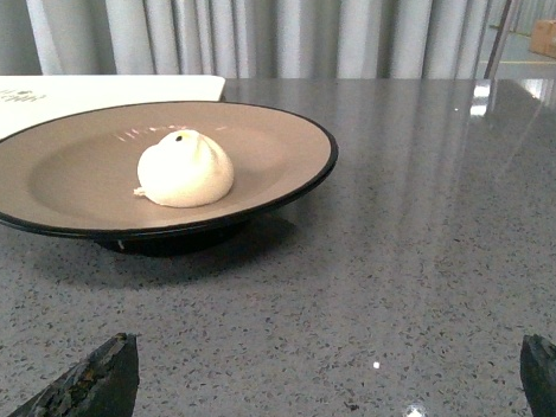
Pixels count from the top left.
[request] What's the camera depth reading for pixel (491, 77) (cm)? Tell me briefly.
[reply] I'd say 77.1 cm.
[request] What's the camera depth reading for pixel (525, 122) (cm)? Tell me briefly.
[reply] I'd say 54.6 cm.
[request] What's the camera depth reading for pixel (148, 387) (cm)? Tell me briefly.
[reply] I'd say 18.9 cm.
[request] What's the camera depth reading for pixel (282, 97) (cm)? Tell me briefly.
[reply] I'd say 63.7 cm.
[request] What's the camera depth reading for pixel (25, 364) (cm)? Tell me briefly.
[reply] I'd say 20.1 cm.
